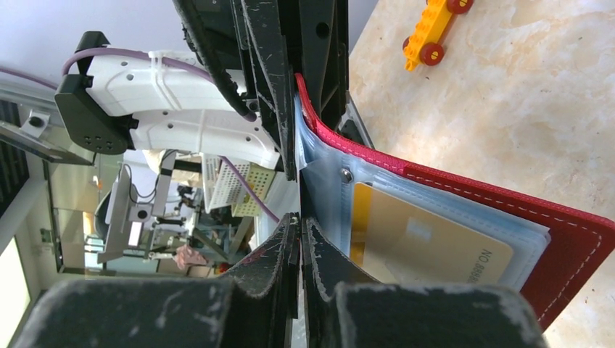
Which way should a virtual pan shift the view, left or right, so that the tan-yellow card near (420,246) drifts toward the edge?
Left.

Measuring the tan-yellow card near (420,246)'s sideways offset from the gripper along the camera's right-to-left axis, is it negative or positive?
Negative.

